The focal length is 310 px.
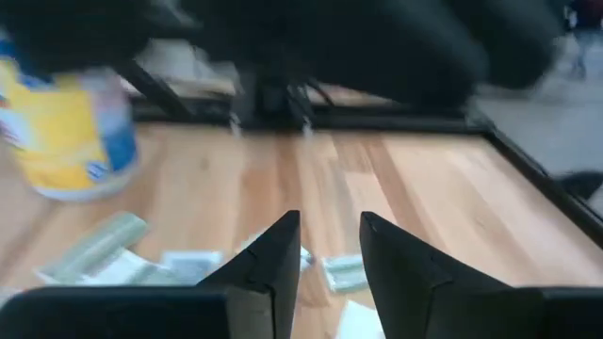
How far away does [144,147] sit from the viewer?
371 mm

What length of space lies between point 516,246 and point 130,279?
14.22 inches

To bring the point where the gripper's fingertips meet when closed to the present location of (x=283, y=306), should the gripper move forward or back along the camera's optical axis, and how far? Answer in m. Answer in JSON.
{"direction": "back", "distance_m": 0.038}

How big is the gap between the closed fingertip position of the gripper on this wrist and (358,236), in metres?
0.203

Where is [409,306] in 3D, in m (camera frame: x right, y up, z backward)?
(0.023, -0.031, -0.070)

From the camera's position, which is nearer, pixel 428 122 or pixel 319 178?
pixel 319 178

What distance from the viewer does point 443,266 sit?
68 millimetres

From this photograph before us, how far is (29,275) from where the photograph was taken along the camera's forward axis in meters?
0.234

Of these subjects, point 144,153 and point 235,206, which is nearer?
point 235,206

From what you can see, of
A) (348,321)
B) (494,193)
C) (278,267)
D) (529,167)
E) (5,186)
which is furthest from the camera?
(529,167)

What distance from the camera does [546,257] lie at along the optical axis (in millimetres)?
308

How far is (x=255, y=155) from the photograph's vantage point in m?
0.383

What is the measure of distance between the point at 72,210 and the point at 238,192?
0.504 ft

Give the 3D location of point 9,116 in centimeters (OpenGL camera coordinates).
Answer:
(-23.2, 4.1, -23.8)

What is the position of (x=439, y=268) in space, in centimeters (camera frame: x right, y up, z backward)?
(2.8, -2.2, -6.7)

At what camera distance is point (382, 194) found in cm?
35.4

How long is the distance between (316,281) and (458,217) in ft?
0.596

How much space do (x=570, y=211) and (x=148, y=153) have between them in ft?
1.657

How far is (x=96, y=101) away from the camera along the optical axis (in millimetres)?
262

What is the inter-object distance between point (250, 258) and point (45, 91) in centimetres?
26.0

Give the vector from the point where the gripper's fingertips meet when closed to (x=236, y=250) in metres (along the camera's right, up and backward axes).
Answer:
(-0.075, -0.054, -0.164)

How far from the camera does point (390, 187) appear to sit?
365mm

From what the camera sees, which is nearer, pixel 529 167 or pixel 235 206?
pixel 235 206

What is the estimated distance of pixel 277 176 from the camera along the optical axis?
1.177ft

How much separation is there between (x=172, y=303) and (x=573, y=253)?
40.9 centimetres

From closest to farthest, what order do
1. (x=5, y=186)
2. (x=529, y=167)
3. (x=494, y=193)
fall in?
(x=5, y=186), (x=494, y=193), (x=529, y=167)

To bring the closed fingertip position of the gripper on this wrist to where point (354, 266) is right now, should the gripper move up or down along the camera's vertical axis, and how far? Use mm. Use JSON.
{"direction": "down", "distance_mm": 68}
